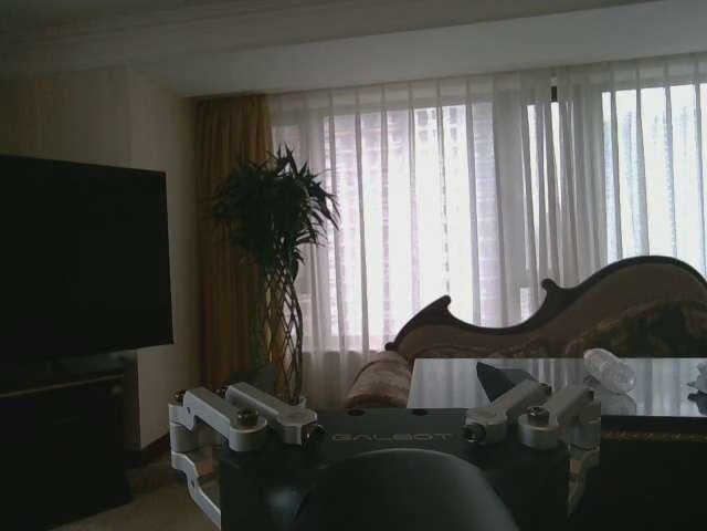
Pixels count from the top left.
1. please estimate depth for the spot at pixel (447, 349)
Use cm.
roughly 221.4 centimeters
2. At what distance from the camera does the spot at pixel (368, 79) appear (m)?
roughly 2.869 meters
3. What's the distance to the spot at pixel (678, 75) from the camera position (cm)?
roughly 281.4 centimeters
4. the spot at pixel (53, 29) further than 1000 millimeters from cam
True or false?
true
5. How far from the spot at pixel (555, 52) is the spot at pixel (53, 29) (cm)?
roughly 284.2 centimeters
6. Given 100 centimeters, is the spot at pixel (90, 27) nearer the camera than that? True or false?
false
